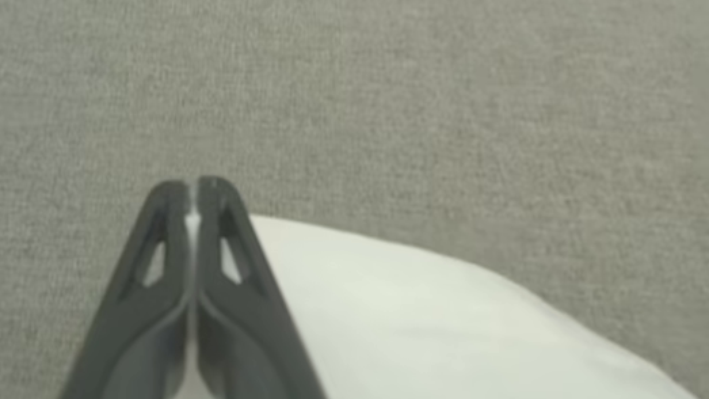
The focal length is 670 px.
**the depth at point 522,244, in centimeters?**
20.1 centimeters from the camera.

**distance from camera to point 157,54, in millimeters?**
218 millimeters from the camera.

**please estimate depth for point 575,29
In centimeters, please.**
Point 575,29 sits about 26.5 centimeters away.

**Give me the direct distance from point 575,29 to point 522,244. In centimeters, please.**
Looks like 10.3 centimeters.

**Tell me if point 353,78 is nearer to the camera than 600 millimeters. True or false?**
true

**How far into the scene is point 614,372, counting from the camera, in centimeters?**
17.8 centimeters, roughly.

